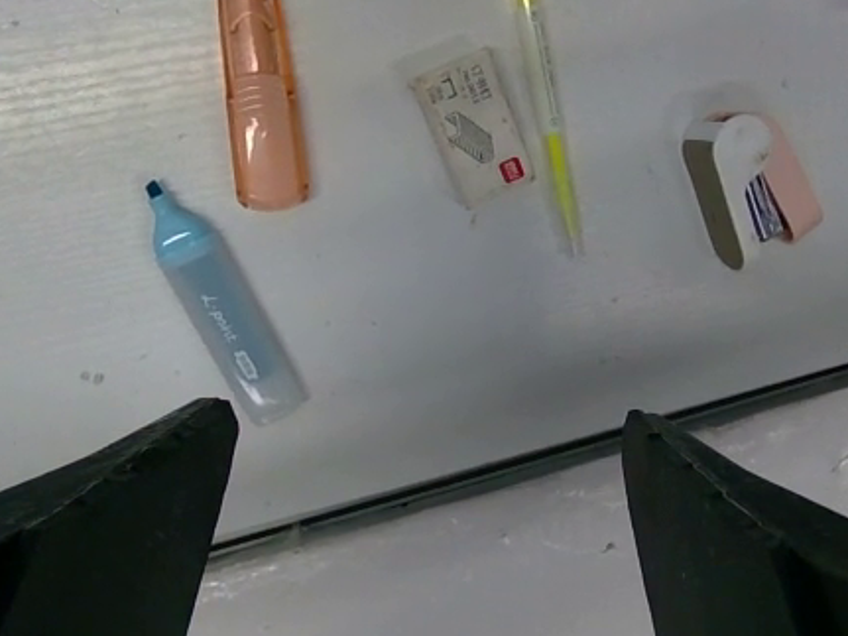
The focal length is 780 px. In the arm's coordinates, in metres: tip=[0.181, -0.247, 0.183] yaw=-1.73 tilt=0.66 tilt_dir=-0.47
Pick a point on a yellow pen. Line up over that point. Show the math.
Yellow pen: at (540, 71)
Going straight down, the gripper lands at: (343, 269)
Offset right in the picture ≈ 0.079 m
Offset up in the picture ≈ 0.077 m
Picture right, in the arm's axes = (cos(yaw), sin(yaw)) = (cos(-1.73), sin(-1.73)) = (-0.159, -0.987)
Picture up, in the arm's axes = (-sin(yaw), cos(yaw)) = (0.987, -0.159)
Move = offset right × picture right + offset up × picture up = 0.079 × (-0.159, -0.987) + 0.077 × (0.987, -0.159) = (0.063, -0.090) m
New position = tip + move = (0.181, -0.247) + (0.063, -0.090) = (0.244, -0.337) m
Length of the move = √(0.063² + (-0.090)²) = 0.110 m
Lined up before the move (within 0.02 m)? 0.110 ≥ 0.02, so no
